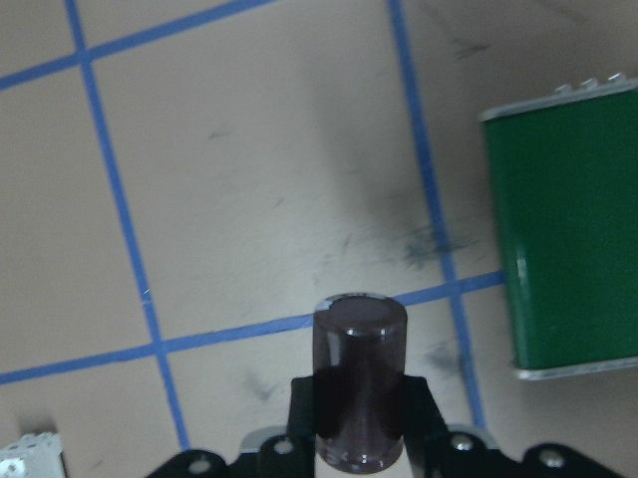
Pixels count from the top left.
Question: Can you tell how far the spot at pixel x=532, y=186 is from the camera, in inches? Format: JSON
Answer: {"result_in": 10.6}

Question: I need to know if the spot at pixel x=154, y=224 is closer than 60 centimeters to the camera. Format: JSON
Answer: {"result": true}

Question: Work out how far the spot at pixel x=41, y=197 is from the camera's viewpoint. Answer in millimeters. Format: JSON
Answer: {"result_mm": 386}

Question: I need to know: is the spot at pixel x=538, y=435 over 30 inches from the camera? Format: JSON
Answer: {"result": false}

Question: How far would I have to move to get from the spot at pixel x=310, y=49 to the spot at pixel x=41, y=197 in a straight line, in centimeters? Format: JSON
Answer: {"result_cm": 25.5}

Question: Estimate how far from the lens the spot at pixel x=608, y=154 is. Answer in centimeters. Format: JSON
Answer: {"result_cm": 26.2}

